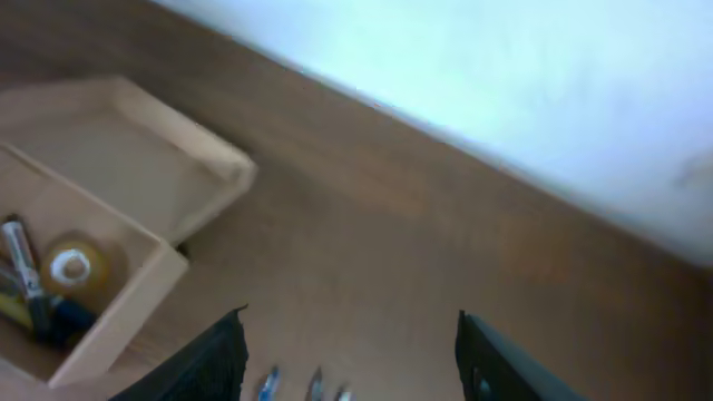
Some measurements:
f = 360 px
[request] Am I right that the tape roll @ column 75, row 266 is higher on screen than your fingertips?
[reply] Yes.
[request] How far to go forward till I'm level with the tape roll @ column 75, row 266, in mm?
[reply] 246 mm more.
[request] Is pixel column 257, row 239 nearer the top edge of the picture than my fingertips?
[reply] Yes.
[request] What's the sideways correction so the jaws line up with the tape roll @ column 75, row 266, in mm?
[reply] Should be 300 mm left.
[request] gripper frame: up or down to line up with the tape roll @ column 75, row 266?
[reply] It's down in the gripper's frame.
